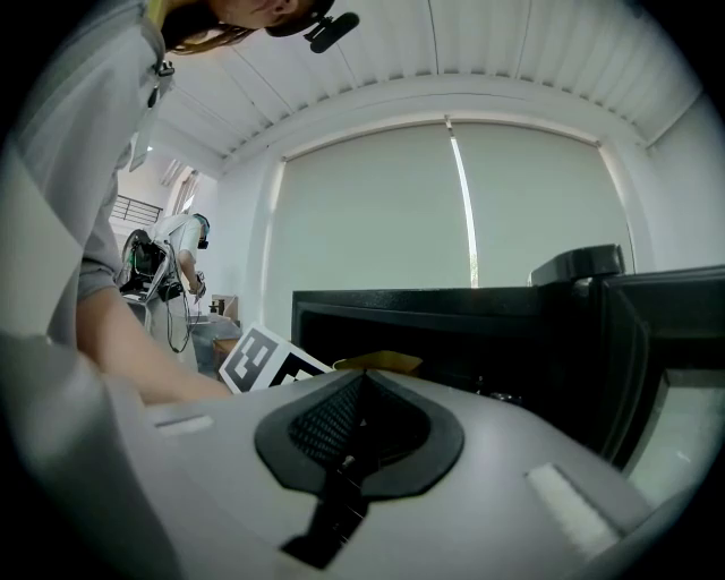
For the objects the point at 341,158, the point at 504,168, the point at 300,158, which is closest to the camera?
the point at 504,168

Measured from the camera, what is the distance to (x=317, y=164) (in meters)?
1.453

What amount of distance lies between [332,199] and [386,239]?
619mm

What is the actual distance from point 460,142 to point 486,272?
108.3cm

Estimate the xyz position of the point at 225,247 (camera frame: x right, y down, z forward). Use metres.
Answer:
(-1.486, -0.432, 1.534)

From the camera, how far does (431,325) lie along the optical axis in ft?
0.452

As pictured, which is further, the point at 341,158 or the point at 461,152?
the point at 341,158

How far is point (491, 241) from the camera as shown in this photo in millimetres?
941

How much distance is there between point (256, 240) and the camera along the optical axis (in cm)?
145.0

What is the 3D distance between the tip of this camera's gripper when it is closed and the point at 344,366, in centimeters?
24.6

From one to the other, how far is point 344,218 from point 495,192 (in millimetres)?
1146

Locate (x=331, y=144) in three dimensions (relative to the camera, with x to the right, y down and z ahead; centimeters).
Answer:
(-32.4, -144.8, 141.8)

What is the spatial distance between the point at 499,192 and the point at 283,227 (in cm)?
183.2

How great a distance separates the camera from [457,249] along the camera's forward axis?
1017mm

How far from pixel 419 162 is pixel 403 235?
63.3 centimetres

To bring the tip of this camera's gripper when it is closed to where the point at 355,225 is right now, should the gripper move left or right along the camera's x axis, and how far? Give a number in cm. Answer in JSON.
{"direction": "left", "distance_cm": 5.6}

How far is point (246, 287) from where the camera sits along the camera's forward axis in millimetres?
1370

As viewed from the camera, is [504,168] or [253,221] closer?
[504,168]

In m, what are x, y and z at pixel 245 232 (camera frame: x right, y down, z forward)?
(-1.145, -0.530, 1.424)

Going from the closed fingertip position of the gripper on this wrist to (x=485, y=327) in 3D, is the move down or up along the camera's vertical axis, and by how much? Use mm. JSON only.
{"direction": "up", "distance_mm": 23}

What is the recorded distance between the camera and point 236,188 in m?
1.605

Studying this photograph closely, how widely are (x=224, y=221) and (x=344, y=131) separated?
5.394ft

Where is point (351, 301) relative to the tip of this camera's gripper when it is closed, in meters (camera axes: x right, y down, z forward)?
(-0.007, -0.035, 0.099)

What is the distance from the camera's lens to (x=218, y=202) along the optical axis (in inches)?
68.92

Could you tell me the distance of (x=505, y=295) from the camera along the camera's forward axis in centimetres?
10.1

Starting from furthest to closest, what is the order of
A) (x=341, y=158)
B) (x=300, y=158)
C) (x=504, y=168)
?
1. (x=300, y=158)
2. (x=341, y=158)
3. (x=504, y=168)

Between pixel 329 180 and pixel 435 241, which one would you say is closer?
pixel 435 241
